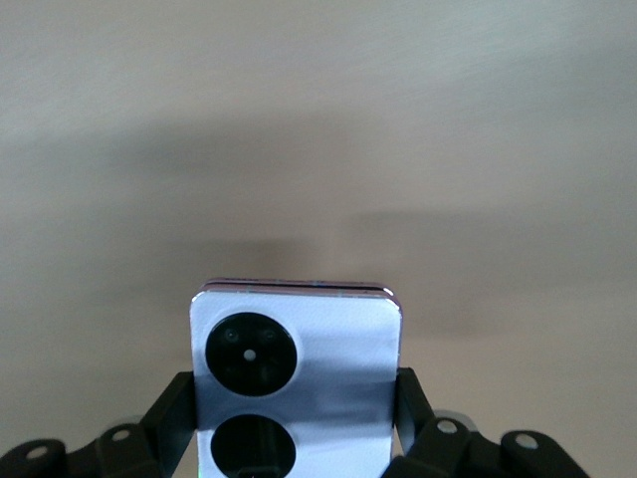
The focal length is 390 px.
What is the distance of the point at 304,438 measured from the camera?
136 millimetres

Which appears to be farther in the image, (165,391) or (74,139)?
(74,139)

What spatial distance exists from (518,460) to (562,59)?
195 mm

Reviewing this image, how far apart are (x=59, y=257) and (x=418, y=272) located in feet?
0.75

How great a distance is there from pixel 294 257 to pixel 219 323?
11.5 centimetres

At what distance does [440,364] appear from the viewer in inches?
10.44

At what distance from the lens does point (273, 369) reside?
129 millimetres

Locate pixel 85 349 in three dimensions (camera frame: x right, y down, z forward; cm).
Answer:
(-16.5, 7.6, 26.7)

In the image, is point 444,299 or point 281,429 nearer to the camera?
point 281,429

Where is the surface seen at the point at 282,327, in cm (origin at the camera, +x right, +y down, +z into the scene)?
(-1.3, 2.9, 12.7)

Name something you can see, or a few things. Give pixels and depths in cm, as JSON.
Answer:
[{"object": "pale lavender phone", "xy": [328, 349], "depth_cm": 13.0}]

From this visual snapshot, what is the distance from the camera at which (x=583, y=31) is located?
191 mm

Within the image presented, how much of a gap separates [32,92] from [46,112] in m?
0.01

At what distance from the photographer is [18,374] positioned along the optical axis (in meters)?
0.28

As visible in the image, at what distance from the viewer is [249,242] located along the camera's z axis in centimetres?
23.7

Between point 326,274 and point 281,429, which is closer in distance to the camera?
point 281,429

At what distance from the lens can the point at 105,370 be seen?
0.27 m

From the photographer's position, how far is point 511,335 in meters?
0.26
